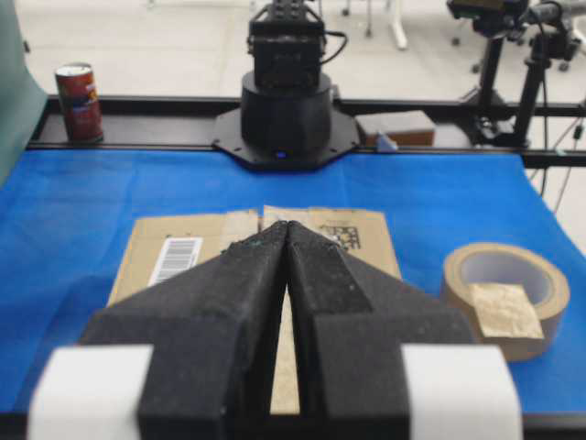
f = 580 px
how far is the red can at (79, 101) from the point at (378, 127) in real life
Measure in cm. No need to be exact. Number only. 43
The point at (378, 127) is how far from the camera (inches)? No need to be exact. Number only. 34
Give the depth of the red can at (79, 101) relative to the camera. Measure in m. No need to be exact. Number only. 0.83
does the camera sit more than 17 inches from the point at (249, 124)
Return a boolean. True
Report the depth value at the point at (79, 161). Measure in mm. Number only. 794
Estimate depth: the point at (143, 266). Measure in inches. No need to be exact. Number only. 17
